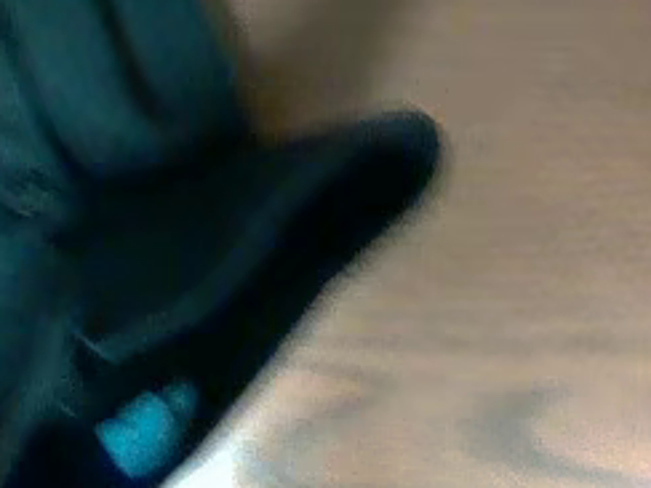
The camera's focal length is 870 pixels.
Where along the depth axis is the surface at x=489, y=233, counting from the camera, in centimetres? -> I'd estimate 33.1 cm.
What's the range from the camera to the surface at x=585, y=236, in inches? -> Somewhere near 13.5 in.
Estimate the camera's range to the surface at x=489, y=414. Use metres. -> I'd say 0.357 m.
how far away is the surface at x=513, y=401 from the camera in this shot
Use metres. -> Approximately 0.358 m.
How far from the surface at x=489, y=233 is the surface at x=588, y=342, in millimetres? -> Just about 67 mm.
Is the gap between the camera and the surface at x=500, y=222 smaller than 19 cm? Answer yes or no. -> No
